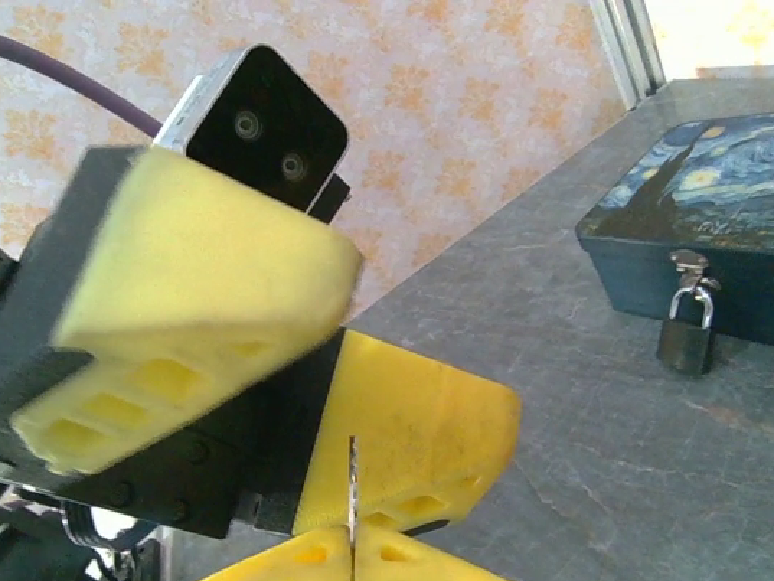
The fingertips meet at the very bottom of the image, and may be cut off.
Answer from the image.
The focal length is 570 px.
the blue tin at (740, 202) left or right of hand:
right
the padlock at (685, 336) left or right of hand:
right
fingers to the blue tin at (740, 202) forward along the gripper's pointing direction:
9.8 inches
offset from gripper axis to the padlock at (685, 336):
right 7.7 inches and down 2.8 inches
